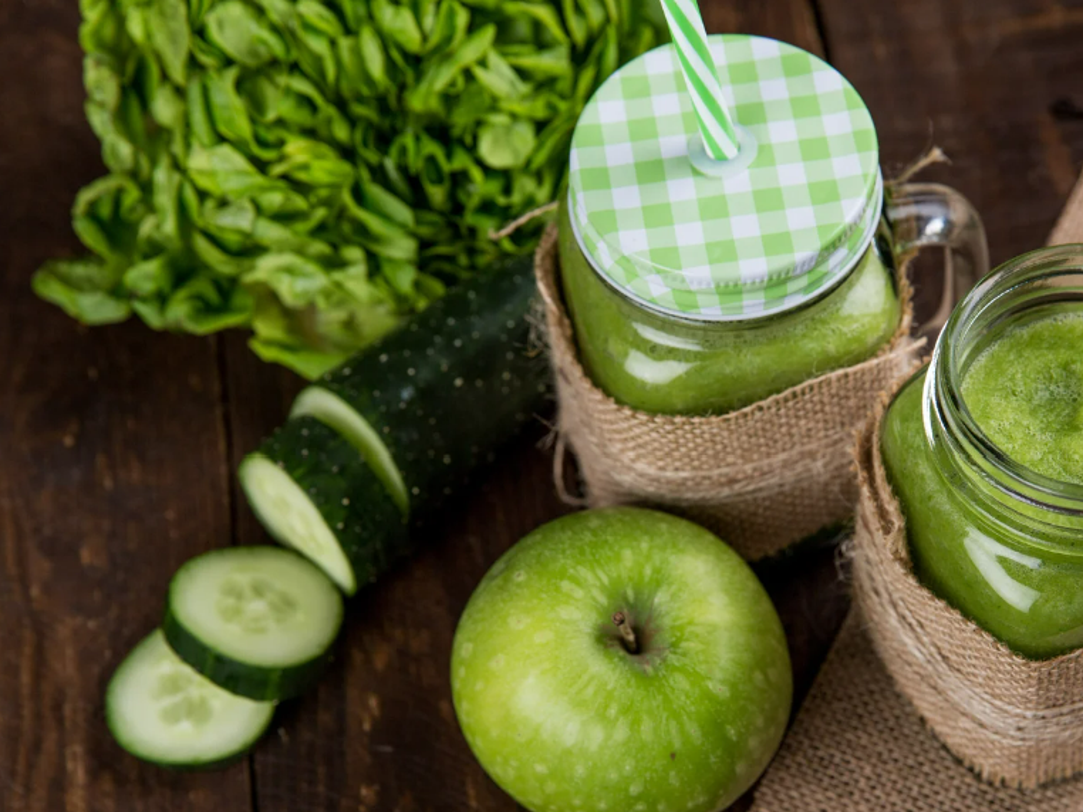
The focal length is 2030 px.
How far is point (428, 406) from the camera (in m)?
0.56
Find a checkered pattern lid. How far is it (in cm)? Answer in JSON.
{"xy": [726, 205], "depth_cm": 45.4}
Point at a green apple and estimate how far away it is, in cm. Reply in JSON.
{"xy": [623, 673], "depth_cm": 48.3}
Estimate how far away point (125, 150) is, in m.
0.56
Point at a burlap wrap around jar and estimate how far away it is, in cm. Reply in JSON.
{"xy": [1039, 693], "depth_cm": 46.6}
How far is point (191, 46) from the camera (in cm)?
54.4
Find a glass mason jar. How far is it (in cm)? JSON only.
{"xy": [1072, 526], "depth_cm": 42.5}
